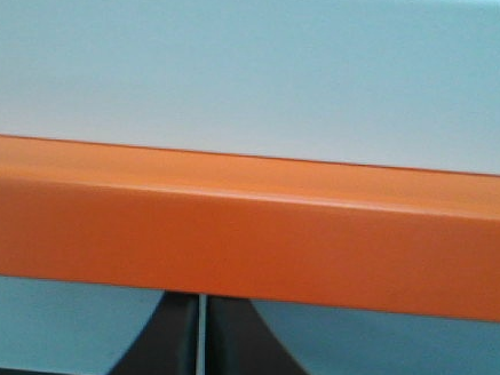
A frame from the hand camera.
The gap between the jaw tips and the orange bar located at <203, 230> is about 3 centimeters.
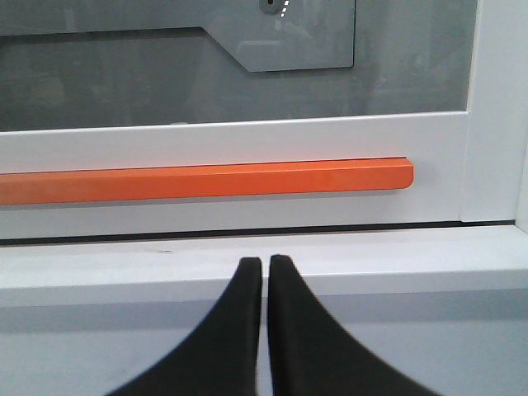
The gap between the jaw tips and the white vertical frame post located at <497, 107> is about 31 centimeters.
